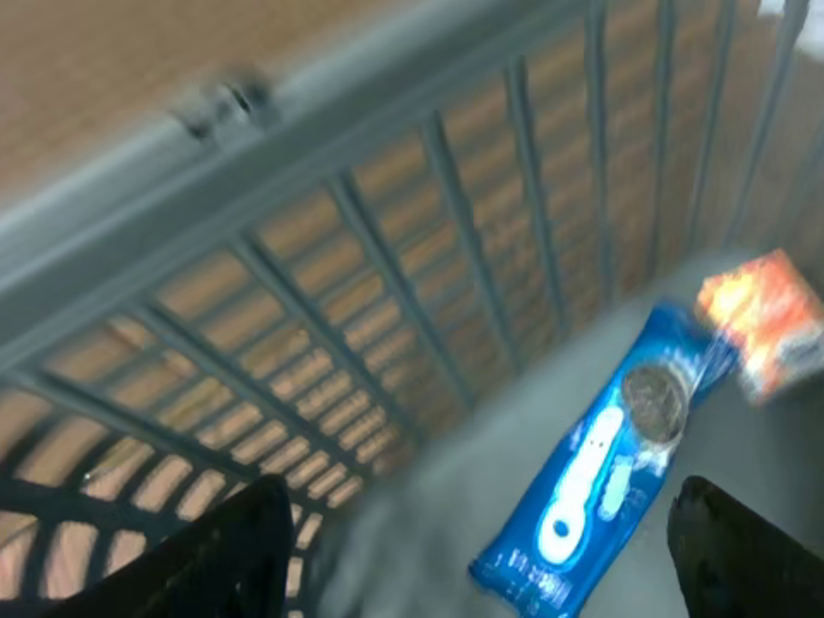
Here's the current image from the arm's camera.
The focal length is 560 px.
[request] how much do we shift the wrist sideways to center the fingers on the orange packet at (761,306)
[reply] 17 cm to the right.
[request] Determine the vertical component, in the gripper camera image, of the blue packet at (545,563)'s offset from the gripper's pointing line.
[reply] 18 cm down.
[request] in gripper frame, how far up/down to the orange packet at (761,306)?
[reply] 7 cm down.
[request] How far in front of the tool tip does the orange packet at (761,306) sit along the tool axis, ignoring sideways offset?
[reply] 23 cm.
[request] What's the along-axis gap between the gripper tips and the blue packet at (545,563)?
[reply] 13 cm.
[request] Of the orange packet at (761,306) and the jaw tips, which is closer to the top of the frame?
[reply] The orange packet at (761,306).
